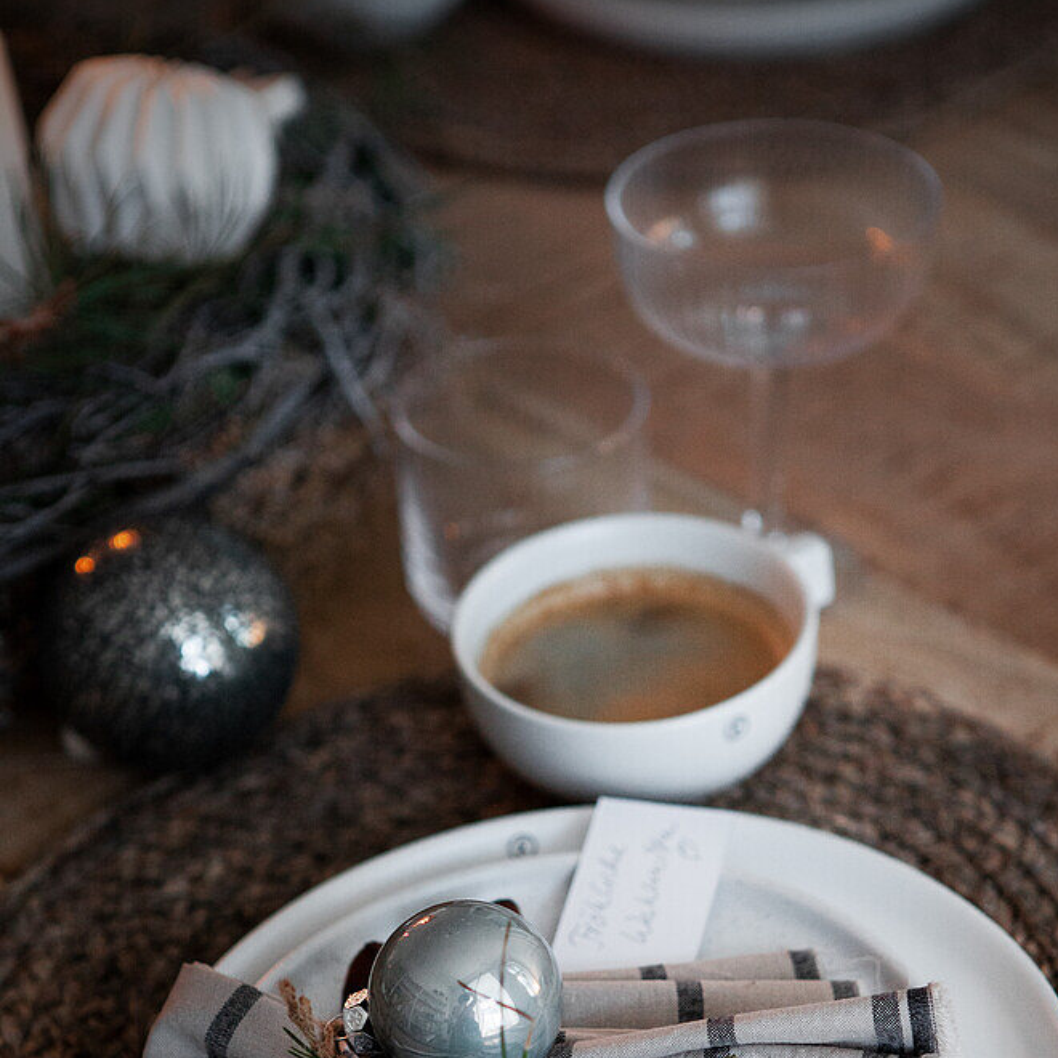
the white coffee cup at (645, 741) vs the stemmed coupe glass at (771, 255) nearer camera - The white coffee cup
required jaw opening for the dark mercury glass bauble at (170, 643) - 8.1 cm
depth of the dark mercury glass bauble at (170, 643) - 74.5 cm
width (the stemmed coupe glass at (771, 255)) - 11.4 cm
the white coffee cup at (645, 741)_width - 10.8 cm
